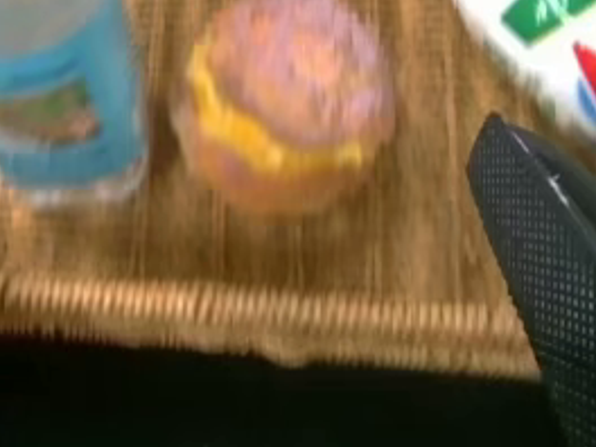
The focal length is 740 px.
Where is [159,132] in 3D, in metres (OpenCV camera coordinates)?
(-0.054, -0.036, 0.282)

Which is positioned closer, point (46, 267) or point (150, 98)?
point (46, 267)

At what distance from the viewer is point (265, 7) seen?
23.9cm

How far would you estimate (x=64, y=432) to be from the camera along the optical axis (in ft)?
0.82

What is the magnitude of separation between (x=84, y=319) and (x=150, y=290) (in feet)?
0.10

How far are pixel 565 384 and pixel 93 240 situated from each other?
0.641 feet

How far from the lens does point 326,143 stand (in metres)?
0.24

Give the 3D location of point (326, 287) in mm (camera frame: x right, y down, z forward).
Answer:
(9, 22, 270)

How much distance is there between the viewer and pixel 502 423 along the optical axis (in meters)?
0.26

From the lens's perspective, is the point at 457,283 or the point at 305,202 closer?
the point at 305,202

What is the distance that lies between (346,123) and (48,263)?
4.73 inches

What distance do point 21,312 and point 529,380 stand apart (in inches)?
6.73

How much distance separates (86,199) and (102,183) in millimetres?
12

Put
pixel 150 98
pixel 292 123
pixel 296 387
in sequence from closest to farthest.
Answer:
pixel 292 123, pixel 296 387, pixel 150 98

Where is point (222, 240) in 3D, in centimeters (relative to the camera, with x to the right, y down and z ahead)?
(-2.8, 0.6, 27.2)

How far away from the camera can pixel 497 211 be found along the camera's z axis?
4.99 inches

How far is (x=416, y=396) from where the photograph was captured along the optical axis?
265 mm

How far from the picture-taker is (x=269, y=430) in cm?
25.6

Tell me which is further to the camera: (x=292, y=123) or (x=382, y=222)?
(x=382, y=222)

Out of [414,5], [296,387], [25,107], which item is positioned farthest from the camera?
[414,5]

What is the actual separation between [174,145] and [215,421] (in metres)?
0.10

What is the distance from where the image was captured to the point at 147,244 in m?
0.27

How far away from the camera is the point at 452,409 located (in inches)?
10.39
